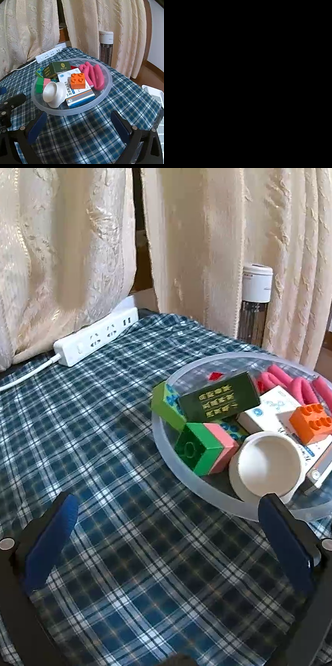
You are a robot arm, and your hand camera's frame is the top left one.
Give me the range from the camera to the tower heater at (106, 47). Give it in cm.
~55.0 cm
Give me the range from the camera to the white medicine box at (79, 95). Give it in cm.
~16.7 cm
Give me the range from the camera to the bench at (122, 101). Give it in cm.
~16.6 cm
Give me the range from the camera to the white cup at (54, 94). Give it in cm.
~15.6 cm
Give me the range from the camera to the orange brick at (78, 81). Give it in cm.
~16.9 cm
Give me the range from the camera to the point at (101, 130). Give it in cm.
~12.3 cm
